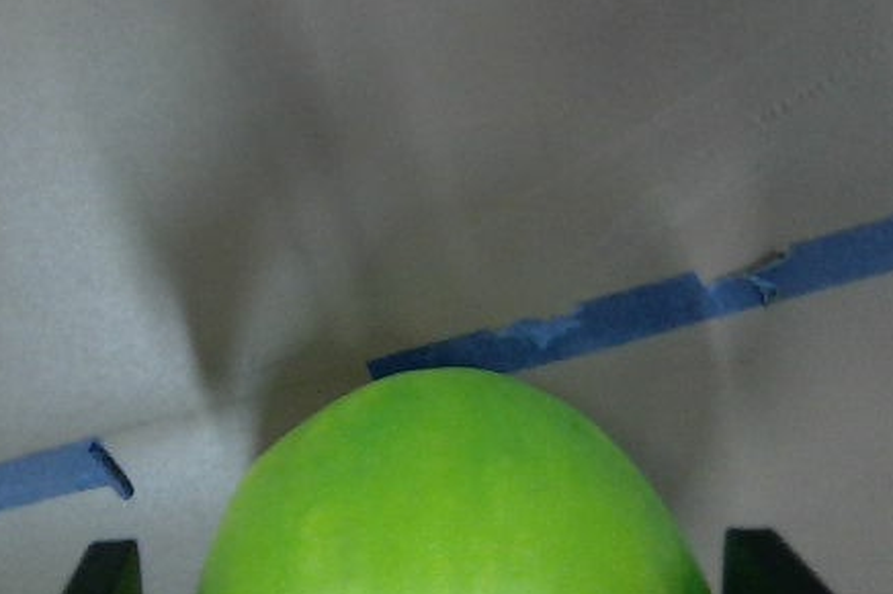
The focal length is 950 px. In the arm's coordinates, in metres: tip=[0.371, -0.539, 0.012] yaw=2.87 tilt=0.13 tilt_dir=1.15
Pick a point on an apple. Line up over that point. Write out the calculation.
Apple: at (447, 541)
Where the gripper would land: (419, 501)
Gap right in the picture ~ 0.002 m
Gap up in the picture ~ 0.023 m, after correcting for the viewing angle (in raw pixels, the point is below the landing spot)
Picture right, in the arm's axes = (cos(yaw), sin(yaw)) = (cos(2.87), sin(2.87)) = (-0.963, 0.268)
Picture up, in the arm's axes = (-sin(yaw), cos(yaw)) = (-0.268, -0.963)
Move = gap right * picture right + gap up * picture up = 0.002 * (-0.963, 0.268) + 0.023 * (-0.268, -0.963) = (-0.008, -0.022) m
Target = tip + move = (0.371, -0.539) + (-0.008, -0.022) = (0.363, -0.561) m
Distance to move = sqrt((-0.008)**2 + (-0.022)**2) = 0.023 m
Lined up already (within 0.02 m)? 0.023 >= 0.02, so no
